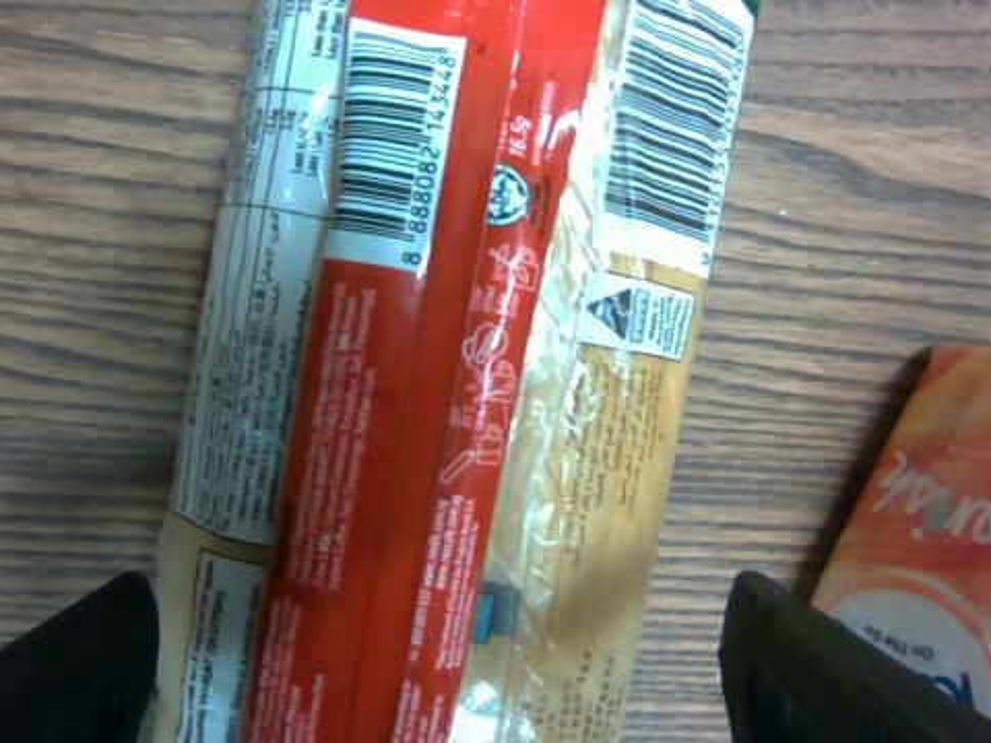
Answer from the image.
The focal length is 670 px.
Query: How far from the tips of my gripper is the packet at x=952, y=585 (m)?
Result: approximately 0.093 metres
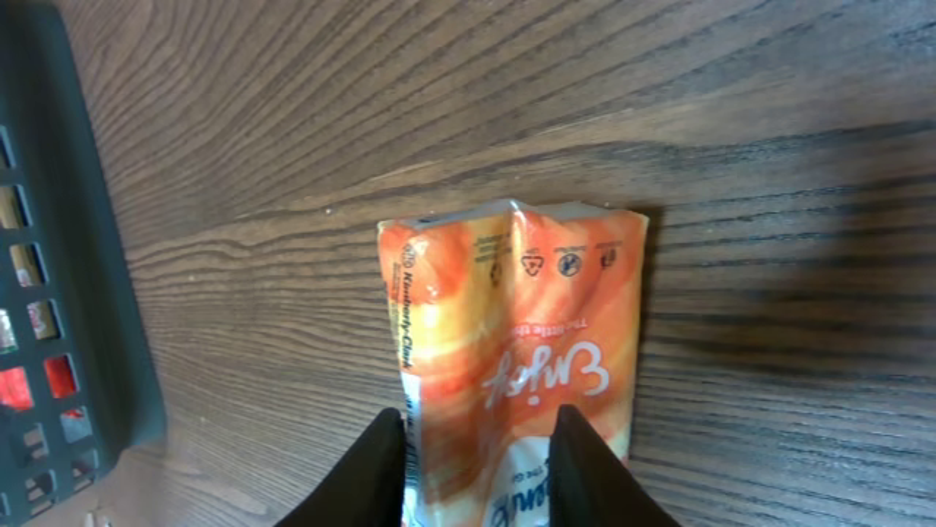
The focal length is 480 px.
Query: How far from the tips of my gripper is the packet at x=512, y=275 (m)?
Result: approximately 0.033 metres
